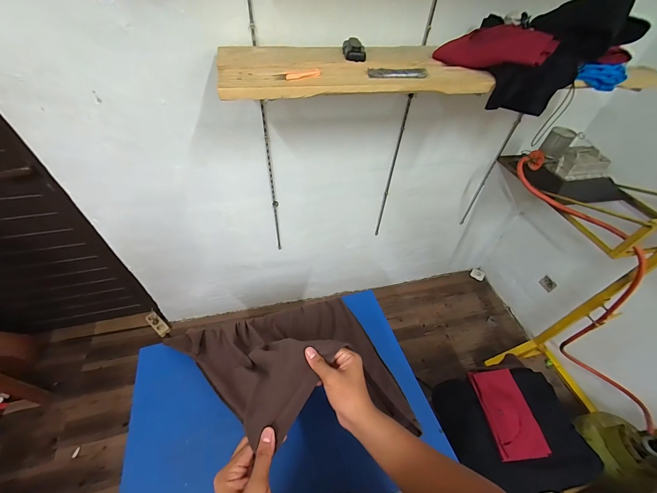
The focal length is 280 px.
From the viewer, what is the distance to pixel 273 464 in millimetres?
565

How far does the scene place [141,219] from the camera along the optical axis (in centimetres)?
109.6

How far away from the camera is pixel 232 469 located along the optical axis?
371 mm

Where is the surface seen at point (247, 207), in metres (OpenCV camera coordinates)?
(-0.329, -0.160, 1.140)

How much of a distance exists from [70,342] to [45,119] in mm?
1349

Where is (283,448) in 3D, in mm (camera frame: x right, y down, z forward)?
(-95, 427, 592)

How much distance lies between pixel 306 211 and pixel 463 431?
110.2 cm

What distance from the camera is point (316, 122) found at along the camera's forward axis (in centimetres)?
106.2

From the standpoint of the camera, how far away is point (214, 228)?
3.918ft

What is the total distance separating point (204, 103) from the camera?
2.749 ft

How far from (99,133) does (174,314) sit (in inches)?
42.82

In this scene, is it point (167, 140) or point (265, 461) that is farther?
point (167, 140)

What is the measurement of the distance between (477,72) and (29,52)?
1085 millimetres

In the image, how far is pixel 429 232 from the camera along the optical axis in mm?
1574

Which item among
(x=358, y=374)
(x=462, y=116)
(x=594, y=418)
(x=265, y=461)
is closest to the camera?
(x=265, y=461)

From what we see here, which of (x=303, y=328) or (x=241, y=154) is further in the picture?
(x=241, y=154)

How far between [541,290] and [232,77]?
179.3cm

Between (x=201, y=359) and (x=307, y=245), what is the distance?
2.888 feet

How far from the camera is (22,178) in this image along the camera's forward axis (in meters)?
1.009

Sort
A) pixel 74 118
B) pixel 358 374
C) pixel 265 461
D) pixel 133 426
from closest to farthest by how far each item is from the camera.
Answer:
pixel 265 461 → pixel 358 374 → pixel 133 426 → pixel 74 118

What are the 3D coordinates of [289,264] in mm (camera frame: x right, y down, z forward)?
(-218, 100, 1576)

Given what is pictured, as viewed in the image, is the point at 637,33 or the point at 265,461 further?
the point at 637,33

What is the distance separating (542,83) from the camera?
61.2cm
